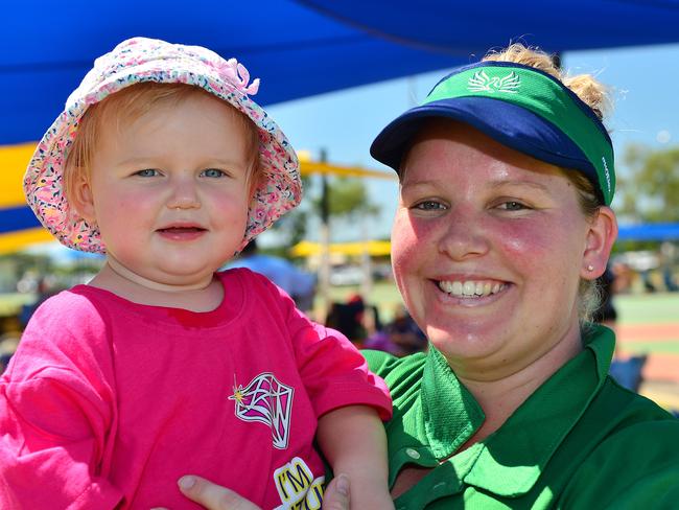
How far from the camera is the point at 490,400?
1.85 meters

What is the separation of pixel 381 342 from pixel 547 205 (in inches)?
205

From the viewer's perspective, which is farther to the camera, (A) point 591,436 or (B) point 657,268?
(B) point 657,268

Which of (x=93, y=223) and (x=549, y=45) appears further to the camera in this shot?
(x=549, y=45)

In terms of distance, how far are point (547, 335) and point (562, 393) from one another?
0.16m

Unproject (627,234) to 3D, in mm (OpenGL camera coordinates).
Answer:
(10312, 730, -27109)

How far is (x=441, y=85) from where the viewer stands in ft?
6.05

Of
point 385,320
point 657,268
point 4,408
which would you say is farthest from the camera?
point 657,268

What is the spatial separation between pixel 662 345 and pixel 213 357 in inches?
574

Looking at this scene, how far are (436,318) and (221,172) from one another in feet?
1.95

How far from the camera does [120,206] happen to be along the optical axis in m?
1.58

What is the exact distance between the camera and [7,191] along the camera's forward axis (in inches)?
378

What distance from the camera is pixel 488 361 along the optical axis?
5.74 ft

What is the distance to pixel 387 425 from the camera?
6.38 feet

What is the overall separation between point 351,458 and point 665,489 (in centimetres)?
66

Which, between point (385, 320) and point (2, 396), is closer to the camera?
point (2, 396)

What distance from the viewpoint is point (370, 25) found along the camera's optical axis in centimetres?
447

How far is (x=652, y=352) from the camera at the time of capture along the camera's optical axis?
44.3ft

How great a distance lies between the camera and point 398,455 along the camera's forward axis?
1786 millimetres

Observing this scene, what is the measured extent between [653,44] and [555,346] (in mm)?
3637

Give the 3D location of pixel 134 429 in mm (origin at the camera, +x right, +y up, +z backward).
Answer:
(-392, -332, -1446)

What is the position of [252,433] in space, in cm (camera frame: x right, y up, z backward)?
(-18, -37, -156)

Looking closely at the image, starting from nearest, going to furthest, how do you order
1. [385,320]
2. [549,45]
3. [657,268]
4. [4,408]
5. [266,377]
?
[4,408], [266,377], [549,45], [385,320], [657,268]
